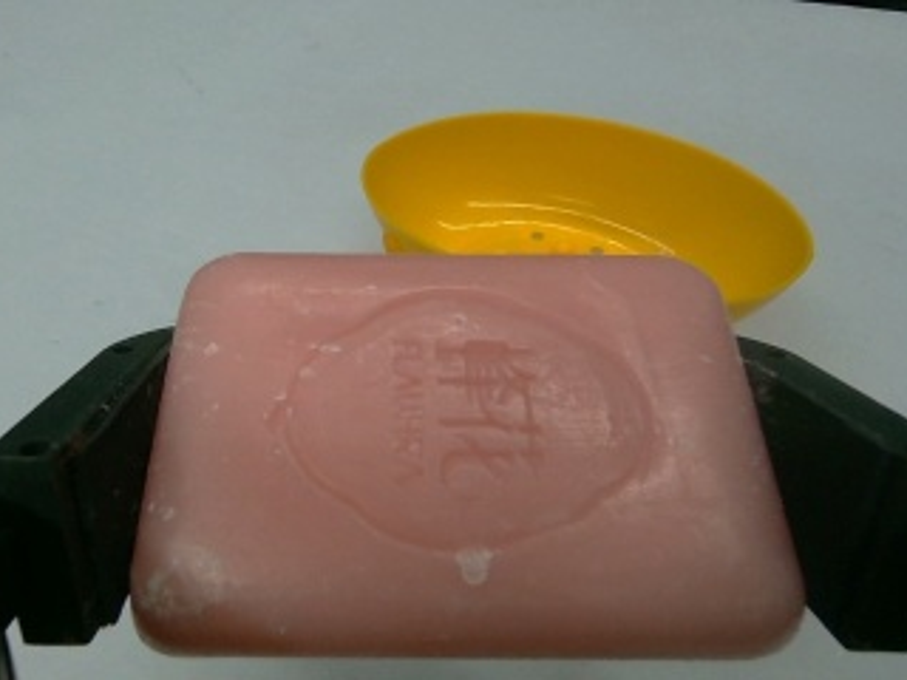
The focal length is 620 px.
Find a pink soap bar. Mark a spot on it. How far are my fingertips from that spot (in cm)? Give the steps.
Where the fingertips would meet: pixel (436, 375), depth ≈ 11.2 cm
Pink soap bar: pixel (460, 480), depth ≈ 6.9 cm
Ahead = object depth - fingertip depth = 6.9 - 11.2 = -4.3 cm
Right of the fingertips ≈ -0.1 cm
Down from the fingertips ≈ 0.9 cm
Straight-line distance = √(ahead² + right² + down²) = √((-4.3)² + (-0.1)² + 0.9²) = 4.4 cm
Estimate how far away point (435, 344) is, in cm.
7.7
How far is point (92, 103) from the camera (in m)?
0.346
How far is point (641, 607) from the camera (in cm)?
6.4
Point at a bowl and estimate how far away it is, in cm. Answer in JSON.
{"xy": [486, 182], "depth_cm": 21.4}
